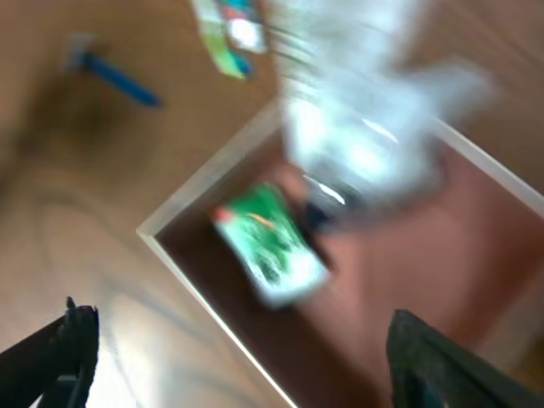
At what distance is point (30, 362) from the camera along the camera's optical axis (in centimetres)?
6.3

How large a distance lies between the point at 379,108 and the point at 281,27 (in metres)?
0.240

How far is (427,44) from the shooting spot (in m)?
0.369

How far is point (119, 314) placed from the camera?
0.300 m

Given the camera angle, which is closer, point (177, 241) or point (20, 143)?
point (177, 241)

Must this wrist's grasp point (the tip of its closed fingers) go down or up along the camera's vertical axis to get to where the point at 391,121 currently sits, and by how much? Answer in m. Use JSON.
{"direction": "up", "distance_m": 0.074}

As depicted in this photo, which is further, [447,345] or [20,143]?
[20,143]

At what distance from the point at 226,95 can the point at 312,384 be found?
26.5 cm

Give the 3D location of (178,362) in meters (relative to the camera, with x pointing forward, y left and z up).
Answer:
(0.289, 0.075, -0.127)

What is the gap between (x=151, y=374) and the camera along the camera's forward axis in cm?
28.6

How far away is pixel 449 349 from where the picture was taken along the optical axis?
0.074m

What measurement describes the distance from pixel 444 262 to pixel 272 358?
0.158 metres

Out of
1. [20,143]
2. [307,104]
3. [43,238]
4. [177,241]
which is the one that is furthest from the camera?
[20,143]

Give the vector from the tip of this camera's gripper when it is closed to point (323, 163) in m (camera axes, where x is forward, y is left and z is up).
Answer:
(0.129, -0.039, 0.059)

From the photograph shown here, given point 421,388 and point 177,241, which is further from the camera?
point 177,241

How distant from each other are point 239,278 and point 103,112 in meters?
0.214

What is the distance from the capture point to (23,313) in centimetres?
30.0

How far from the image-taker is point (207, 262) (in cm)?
31.1

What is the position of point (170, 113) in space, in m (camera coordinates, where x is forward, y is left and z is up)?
(0.352, 0.100, 0.088)

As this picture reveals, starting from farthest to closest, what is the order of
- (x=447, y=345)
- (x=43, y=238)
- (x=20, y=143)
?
(x=20, y=143) → (x=43, y=238) → (x=447, y=345)

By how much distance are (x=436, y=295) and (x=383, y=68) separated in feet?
0.702

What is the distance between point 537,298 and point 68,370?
0.339 meters

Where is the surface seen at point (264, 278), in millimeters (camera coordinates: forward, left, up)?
(274, 6, -55)

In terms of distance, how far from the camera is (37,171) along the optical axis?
337 millimetres

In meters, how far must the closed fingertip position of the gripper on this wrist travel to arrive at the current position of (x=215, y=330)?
0.217

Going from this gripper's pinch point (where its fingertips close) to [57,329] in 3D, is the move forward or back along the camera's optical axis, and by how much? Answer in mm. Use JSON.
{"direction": "back", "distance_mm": 21}

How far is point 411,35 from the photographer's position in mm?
372
